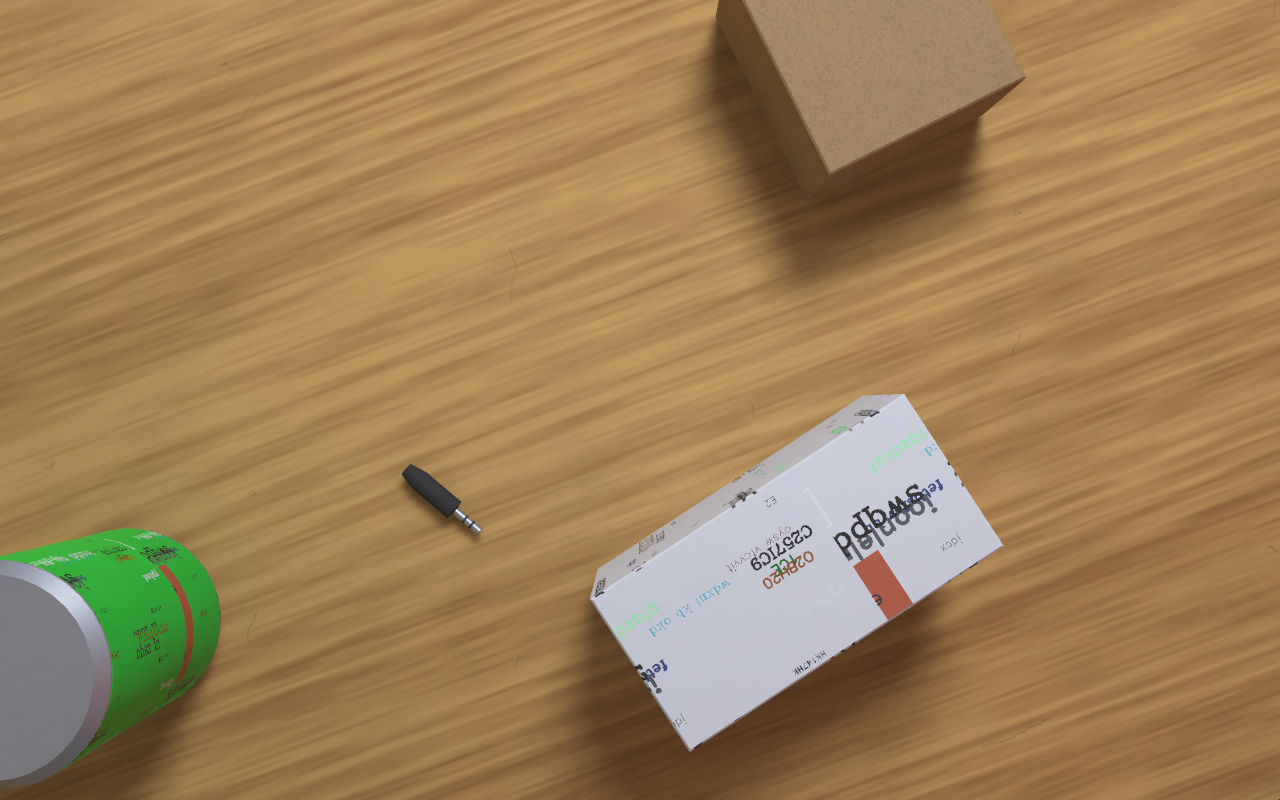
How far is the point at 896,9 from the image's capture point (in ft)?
1.438

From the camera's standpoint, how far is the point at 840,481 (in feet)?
1.367

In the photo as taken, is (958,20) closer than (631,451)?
Yes

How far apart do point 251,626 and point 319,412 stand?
0.302ft

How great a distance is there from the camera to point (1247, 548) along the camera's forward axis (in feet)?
1.626

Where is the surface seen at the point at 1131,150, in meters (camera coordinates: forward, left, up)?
(0.497, -0.202, 0.102)

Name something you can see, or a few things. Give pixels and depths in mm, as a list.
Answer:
- box (791,564): 416 mm

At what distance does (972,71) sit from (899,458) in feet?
0.473

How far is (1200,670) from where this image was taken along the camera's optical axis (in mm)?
495

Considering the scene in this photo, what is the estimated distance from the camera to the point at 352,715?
495mm

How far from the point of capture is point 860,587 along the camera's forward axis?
0.416m

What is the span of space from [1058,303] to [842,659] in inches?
6.72

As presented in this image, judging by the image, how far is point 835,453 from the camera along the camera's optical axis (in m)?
0.417

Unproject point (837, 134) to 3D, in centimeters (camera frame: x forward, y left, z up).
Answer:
(43.8, -7.2, 9.6)

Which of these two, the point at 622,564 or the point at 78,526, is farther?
the point at 78,526

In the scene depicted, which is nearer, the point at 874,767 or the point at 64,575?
the point at 64,575

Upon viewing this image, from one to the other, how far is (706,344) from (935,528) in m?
0.128

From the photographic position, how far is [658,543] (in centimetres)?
44.7
